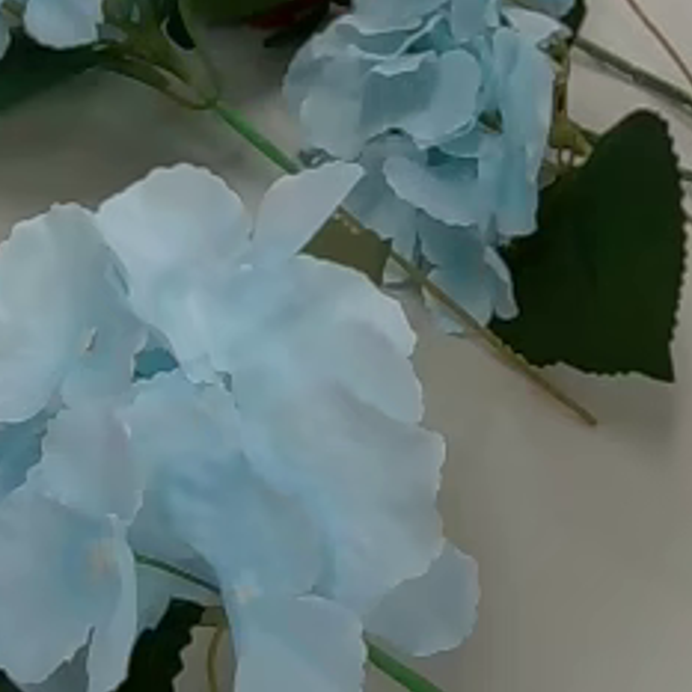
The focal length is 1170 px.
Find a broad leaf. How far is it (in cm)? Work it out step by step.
Pixel: (604, 265)
Endpoints: (582, 365), (606, 134)
Size in pixels = sqrt((606 - 582)**2 + (365 - 134)**2) = 232 px
Actual size ~ 7.5 cm
Depth = focal length * actual size / size in pixels = 1170 * 7.5 / 232 = 37.8 cm
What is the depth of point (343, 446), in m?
0.202
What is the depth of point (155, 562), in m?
0.209
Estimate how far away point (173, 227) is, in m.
0.236
